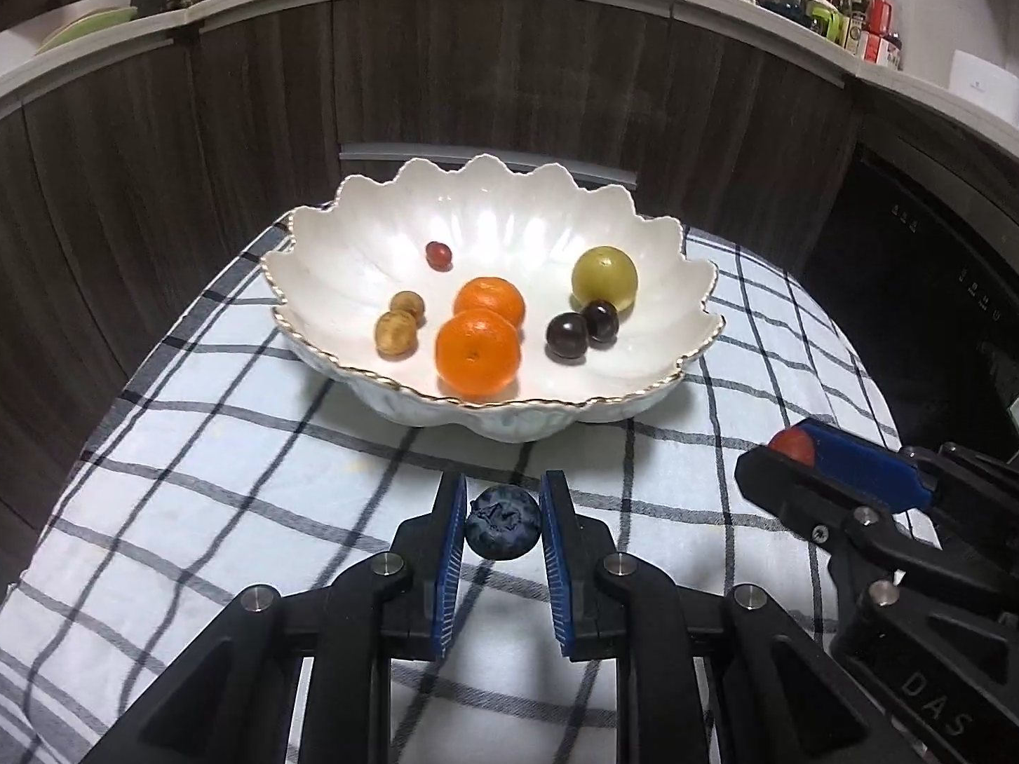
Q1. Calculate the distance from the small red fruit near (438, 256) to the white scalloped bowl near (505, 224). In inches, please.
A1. 2.9

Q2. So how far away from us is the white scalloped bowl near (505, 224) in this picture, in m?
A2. 0.355

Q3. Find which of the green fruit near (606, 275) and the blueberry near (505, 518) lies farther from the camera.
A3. green fruit

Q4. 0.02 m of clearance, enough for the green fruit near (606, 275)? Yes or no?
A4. No.

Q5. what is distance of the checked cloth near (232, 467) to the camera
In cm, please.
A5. 19.6

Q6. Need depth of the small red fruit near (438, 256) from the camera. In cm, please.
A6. 31.7

